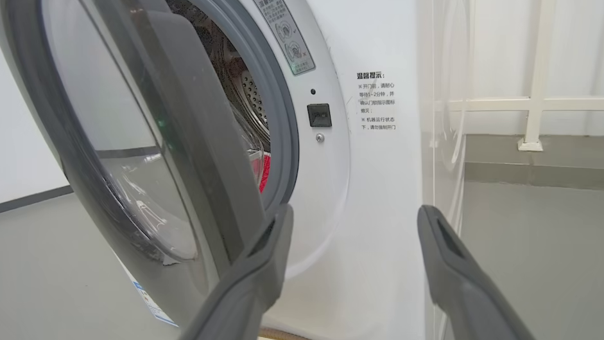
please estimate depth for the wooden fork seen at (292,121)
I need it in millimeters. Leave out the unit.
Wooden fork not visible.
Compute the depth of the big white front-loading washing machine seen at (371,189) in camera coordinates. I need it in millimeters. Leave out the unit.
276
am i right that point (603,281) is further from camera than point (77,304)
Answer yes or no.
No.
